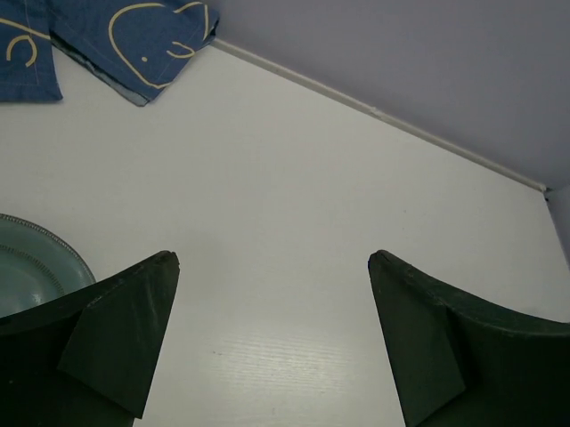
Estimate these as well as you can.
delta depth the point at (480, 90) vs the plate at (31, 268), in m? -> About 0.325 m
Looking at this photo, what's the depth of the point at (492, 376), in m? -> About 0.063 m
Compare the depth of the point at (46, 92) and the point at (377, 209). Which is farther? -> The point at (377, 209)
Give me the direct distance from the point at (469, 134) to the plate at (31, 268). Give it in m. -> About 0.780 m
Report the depth value at the point at (469, 134). Give it in m. -> About 0.733 m
